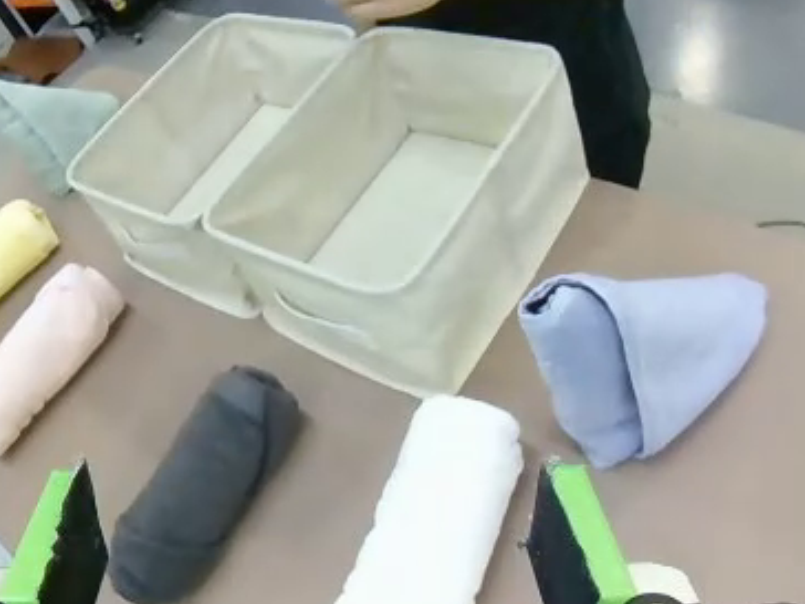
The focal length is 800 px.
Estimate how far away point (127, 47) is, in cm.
318.5
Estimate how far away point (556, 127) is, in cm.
64.0
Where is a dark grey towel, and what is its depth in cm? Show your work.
Position in the image: (233, 445)
Endpoints: (128, 600), (275, 381)
Apparent size = sqrt((275 - 128)**2 + (600 - 381)**2) = 264 px
Real size ~ 20.9 cm
Distance = focal length * real size / apparent size = 800 * 20.9 / 264 = 63.3 cm
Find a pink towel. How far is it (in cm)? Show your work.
Position in the image: (74, 308)
Endpoints: (7, 332), (67, 382)
Apparent size = sqrt((67 - 7)**2 + (382 - 332)**2) = 78 px
Real size ~ 8.0 cm
Distance = focal length * real size / apparent size = 800 * 8.0 / 78 = 82.1 cm
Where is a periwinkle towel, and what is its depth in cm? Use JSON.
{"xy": [635, 357], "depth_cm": 46.7}
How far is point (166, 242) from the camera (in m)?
0.752
